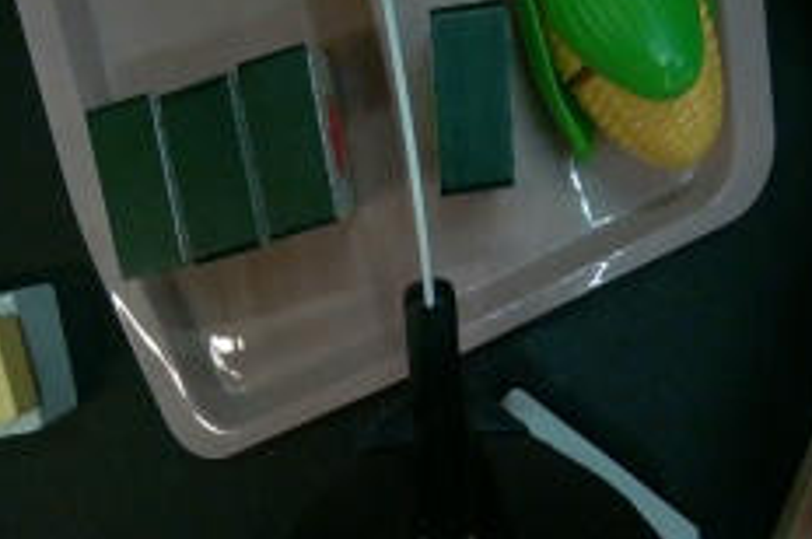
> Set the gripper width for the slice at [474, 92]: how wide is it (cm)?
2.0 cm
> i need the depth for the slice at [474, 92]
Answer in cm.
Maybe 15.0 cm.
